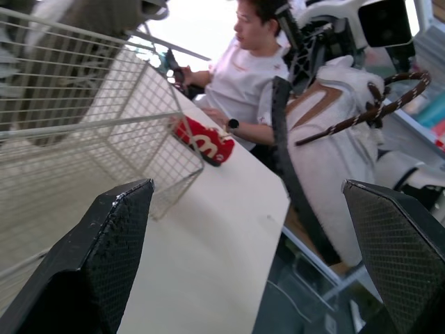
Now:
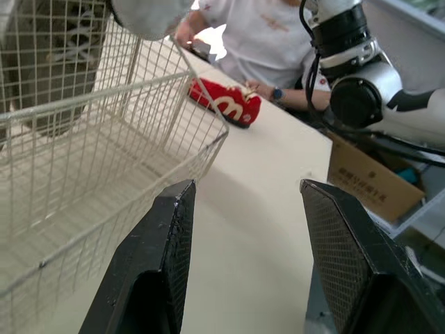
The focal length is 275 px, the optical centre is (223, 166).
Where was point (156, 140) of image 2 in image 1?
[137, 166]
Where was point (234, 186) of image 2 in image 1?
[200, 217]
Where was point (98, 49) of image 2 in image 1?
[102, 81]
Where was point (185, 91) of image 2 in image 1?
[172, 128]
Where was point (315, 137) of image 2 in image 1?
[277, 184]
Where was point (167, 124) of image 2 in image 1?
[150, 154]
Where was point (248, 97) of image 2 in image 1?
[223, 139]
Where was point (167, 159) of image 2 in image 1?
hidden
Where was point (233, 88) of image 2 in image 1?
[211, 129]
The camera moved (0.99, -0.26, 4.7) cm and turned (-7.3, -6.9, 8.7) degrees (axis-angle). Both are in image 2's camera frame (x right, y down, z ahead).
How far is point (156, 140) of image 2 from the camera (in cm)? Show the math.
Match in image 1: (137, 166)
Lens distortion: small
Without the rotation = (137, 166) rotated by (7.3, 6.9, -8.7) degrees = (170, 142)
Disparity in x = 170 − 156 = 14 px
Pixels from centre = 170 − 223 = -53 px
Depth = (focal length × move right − pixels from centre × move ahead) / disparity = (275 × 0.99 − (-53) × 4.7) / 14 = (272.25 − (-249.1)) / 14 = 521.35 / 14 = 37.2 cm
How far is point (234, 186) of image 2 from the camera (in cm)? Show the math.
Match in image 1: (200, 217)
Lens distortion: small
Without the rotation = (200, 217) rotated by (7.3, 6.9, -8.7) degrees = (238, 182)
Disparity in x = 238 − 234 = 4 px, too small to triangulate
Estimated depth ≈ 41.8 cm
